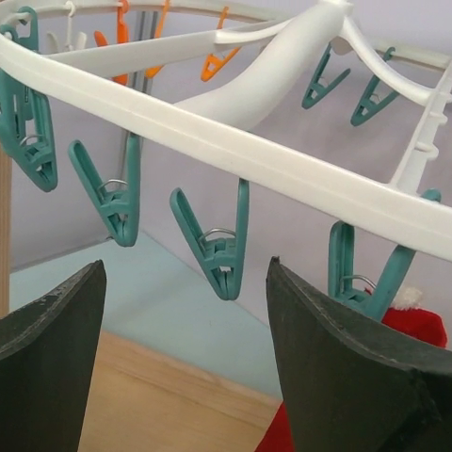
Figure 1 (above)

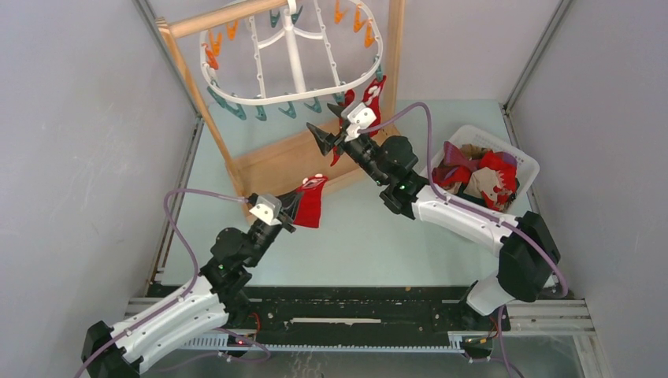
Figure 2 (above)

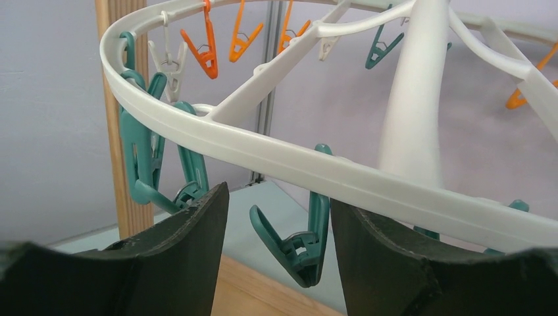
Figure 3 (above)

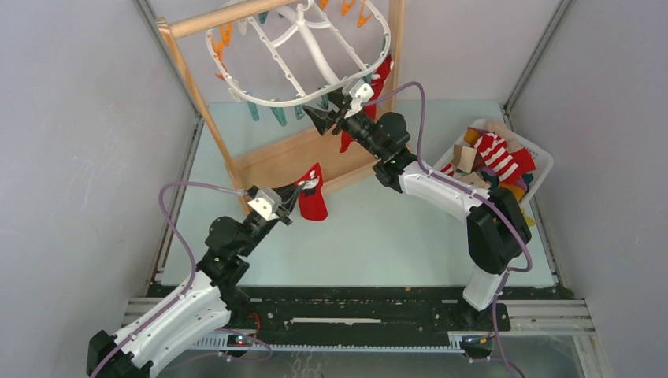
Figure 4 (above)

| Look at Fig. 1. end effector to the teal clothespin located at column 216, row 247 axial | 2.4 cm |
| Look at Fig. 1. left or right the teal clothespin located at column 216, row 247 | right |
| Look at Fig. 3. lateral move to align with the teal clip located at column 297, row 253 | right by 0.9 cm |
